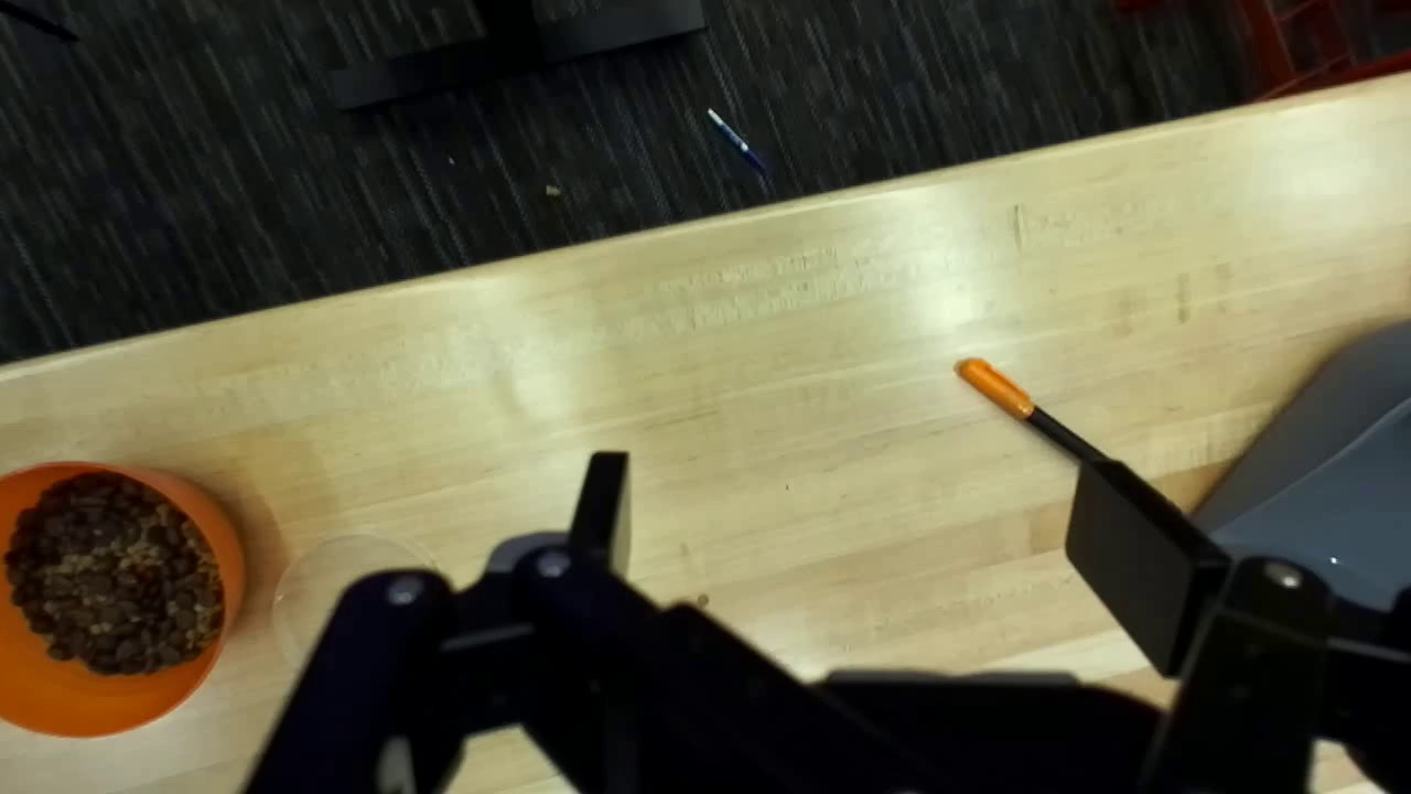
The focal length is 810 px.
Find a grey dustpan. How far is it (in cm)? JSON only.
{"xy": [1313, 495], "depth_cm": 43.6}
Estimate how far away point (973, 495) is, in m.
0.423
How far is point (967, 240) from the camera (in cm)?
40.8
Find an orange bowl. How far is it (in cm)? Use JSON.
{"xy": [99, 705], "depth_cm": 37.2}
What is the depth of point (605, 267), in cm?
38.9
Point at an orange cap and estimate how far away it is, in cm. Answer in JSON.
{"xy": [994, 388], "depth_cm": 40.8}
